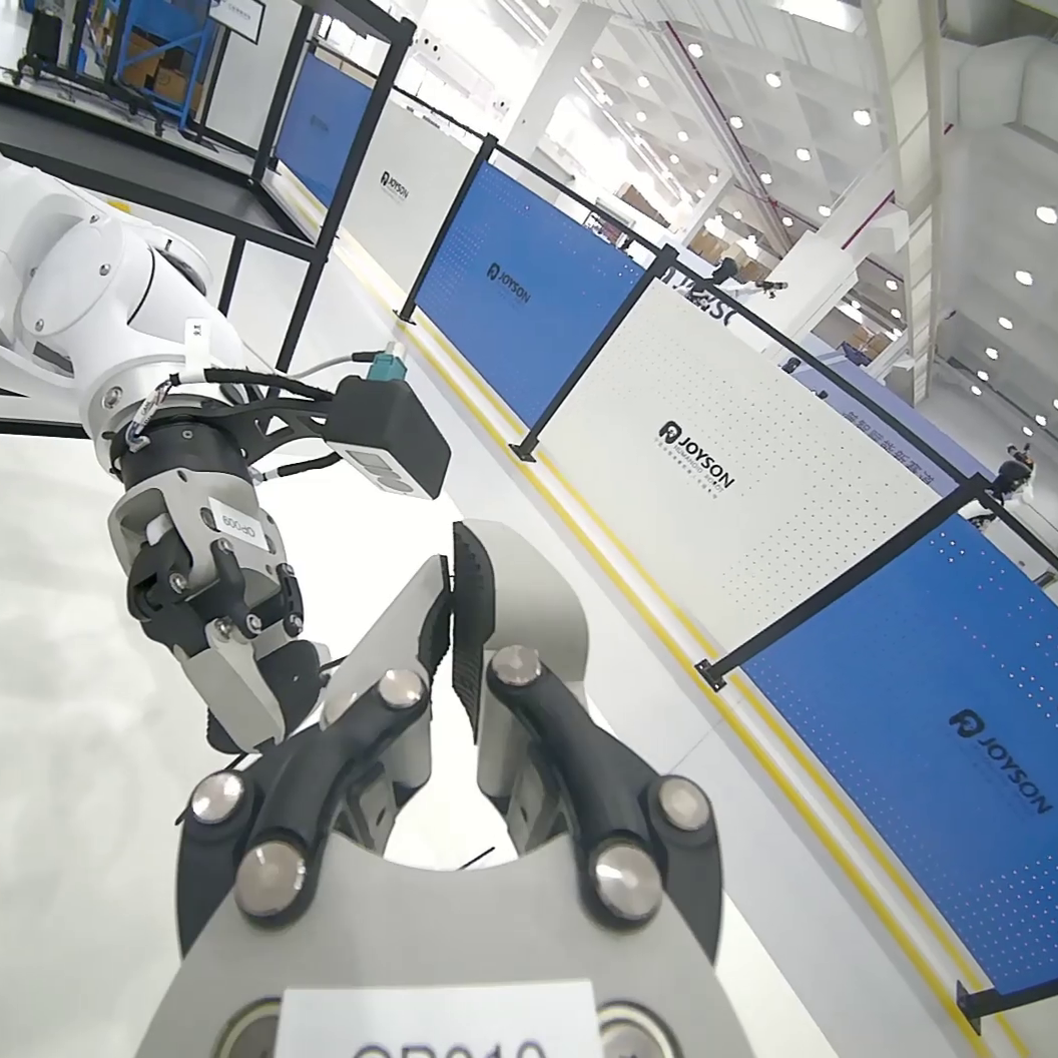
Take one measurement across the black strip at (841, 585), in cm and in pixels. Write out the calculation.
Real size ≈ 96.2 cm
Opposite edges: (705, 679), (986, 487)
Size in pixels = sqrt((986 - 705)^2 + (679 - 487)^2) = 340 px
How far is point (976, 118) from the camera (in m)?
2.442
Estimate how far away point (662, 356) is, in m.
1.552
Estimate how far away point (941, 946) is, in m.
1.390
